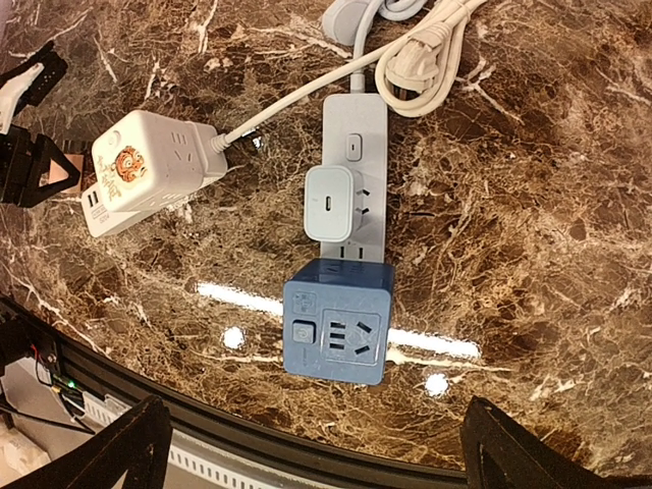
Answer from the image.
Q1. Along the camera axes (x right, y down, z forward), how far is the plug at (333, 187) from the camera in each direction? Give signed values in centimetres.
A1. [0.9, -3.2, 19.1]

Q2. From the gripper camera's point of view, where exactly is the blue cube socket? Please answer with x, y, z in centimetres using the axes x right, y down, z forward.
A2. [1.2, 2.9, 18.2]

